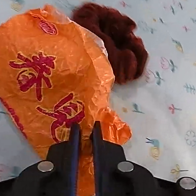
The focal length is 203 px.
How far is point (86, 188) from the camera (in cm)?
12.1
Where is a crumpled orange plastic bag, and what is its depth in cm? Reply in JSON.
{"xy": [45, 72], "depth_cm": 13.5}
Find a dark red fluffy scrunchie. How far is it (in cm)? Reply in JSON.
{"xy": [114, 42], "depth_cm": 18.3}
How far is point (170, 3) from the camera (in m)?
0.28
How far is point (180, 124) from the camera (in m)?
0.18
